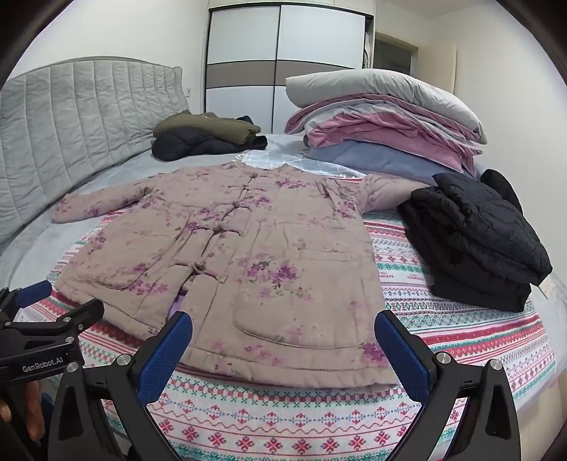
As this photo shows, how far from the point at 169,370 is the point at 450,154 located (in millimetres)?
949

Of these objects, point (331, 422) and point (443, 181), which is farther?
point (443, 181)

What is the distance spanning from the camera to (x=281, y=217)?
39.6 centimetres

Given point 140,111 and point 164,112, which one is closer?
point 140,111

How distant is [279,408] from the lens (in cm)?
16.7

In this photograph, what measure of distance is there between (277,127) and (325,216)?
6.418 feet

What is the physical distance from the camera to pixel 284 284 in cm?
27.3

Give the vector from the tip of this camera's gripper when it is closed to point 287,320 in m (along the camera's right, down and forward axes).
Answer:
(0.002, 0.042, 0.099)

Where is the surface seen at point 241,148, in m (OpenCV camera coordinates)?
(-0.194, -0.446, 0.899)

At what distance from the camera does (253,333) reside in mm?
209

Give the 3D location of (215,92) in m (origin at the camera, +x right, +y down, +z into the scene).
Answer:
(-0.710, -1.588, 1.742)

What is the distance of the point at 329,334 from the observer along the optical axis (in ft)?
0.70

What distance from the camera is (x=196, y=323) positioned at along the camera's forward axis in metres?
0.20

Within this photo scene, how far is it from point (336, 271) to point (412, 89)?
2.375 feet

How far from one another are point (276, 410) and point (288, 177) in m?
0.54

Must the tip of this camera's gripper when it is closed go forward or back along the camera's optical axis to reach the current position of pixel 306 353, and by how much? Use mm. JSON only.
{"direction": "forward", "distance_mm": 65}

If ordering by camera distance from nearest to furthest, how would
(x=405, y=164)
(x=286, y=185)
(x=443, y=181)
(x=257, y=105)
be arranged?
(x=443, y=181), (x=286, y=185), (x=405, y=164), (x=257, y=105)

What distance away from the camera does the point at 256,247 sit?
325mm

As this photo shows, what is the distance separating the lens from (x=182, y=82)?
1.30 meters

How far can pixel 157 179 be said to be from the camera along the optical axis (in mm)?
485

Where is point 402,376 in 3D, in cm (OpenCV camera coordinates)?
(4.9, 5.4, 7.1)

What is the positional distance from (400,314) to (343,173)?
1.881 ft

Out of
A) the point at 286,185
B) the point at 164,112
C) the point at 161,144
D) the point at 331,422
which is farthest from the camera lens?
the point at 164,112

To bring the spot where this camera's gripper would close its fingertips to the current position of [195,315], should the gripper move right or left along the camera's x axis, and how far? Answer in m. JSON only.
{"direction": "left", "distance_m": 0.093}

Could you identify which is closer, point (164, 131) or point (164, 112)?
point (164, 131)

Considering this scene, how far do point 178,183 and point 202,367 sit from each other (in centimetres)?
45.7

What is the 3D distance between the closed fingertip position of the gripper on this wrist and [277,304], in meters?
0.12
